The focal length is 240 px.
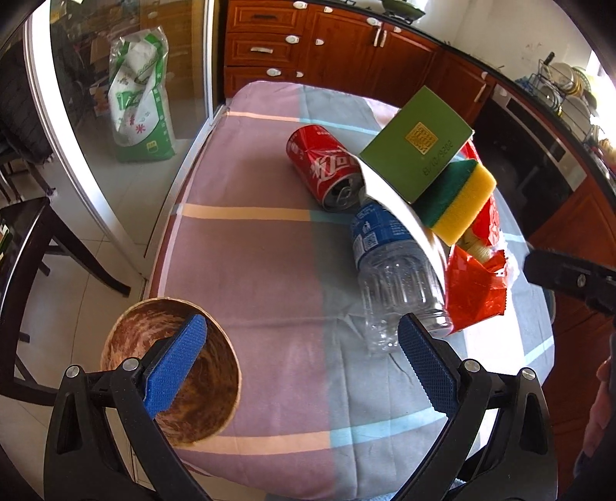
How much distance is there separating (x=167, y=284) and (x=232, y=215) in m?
0.091

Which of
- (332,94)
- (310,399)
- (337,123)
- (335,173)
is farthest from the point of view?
(332,94)

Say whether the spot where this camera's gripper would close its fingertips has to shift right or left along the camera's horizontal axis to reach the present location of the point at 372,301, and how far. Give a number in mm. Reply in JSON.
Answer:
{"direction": "right", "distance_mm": 50}

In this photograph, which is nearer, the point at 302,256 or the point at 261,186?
the point at 302,256

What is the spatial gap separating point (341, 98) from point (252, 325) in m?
0.485

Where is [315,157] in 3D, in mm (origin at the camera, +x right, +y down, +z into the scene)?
(13, -93, 221)

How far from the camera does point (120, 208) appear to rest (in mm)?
778

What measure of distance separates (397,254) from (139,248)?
85.1 centimetres

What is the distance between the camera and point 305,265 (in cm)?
20.6

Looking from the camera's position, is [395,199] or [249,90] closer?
[395,199]

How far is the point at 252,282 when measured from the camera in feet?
0.623

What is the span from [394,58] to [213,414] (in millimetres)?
1560

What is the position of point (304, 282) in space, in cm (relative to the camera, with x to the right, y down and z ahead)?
(0.3, 2.6, 19.7)

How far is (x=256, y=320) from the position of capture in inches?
6.88

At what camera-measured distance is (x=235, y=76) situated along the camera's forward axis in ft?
3.510

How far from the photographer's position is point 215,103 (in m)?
1.130

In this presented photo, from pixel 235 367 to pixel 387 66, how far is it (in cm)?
151.3

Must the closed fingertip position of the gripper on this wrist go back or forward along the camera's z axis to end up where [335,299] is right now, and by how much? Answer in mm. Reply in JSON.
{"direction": "forward", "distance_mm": 63}

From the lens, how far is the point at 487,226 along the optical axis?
0.183 m

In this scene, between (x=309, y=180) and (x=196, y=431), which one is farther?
(x=309, y=180)

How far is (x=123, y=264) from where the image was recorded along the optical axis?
0.641 m

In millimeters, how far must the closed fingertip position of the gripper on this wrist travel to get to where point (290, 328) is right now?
52

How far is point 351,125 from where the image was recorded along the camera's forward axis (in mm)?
379

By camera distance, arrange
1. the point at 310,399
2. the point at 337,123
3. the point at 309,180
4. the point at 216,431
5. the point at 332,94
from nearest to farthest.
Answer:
the point at 216,431, the point at 310,399, the point at 309,180, the point at 337,123, the point at 332,94

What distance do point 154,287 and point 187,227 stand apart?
0.065 m

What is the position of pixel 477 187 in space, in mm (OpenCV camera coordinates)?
(134, -48, 140)

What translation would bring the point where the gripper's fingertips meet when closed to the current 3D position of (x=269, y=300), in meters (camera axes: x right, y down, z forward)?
(-0.025, 0.004, 0.054)
